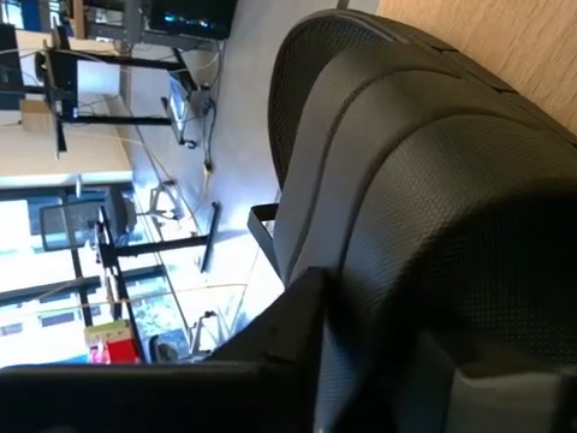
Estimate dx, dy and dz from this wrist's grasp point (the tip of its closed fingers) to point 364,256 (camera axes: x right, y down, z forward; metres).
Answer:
(-0.002, -0.011, -0.023)

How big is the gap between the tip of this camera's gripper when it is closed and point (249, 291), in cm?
263.3

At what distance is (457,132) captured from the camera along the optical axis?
82mm

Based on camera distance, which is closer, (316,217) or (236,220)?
(316,217)

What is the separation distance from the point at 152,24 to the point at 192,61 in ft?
2.19

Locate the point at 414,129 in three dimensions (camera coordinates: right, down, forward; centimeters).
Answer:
(2.8, -2.0, 8.6)

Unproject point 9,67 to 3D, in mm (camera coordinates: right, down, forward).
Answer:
(-1889, -1008, 2789)

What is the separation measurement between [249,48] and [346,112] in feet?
8.63

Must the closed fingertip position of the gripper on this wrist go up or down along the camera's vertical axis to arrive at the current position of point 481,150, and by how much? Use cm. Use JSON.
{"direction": "up", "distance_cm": 3.4}

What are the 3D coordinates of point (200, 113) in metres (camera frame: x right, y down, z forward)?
(-0.729, -0.857, 3.319)

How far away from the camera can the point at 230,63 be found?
2.77 metres

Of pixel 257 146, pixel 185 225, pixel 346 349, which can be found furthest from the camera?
pixel 185 225

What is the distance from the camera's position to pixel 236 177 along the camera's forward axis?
282.8cm

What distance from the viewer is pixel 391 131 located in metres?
0.09

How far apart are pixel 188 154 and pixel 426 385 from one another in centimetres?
371.9

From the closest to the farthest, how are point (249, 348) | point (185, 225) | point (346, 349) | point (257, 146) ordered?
1. point (249, 348)
2. point (346, 349)
3. point (257, 146)
4. point (185, 225)

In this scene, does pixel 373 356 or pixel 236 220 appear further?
pixel 236 220

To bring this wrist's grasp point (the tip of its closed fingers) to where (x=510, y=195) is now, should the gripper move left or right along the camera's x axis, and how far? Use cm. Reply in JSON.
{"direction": "right", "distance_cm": 2.2}

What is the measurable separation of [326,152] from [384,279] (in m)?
0.05

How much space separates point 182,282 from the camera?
3803 millimetres

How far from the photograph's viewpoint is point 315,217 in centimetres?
11.2

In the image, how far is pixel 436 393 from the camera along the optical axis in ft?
0.20

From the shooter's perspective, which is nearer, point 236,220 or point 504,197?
point 504,197

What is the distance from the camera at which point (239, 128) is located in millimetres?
2707

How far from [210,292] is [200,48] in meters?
1.94

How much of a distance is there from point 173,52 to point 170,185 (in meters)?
1.25

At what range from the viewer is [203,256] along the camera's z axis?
3392 mm
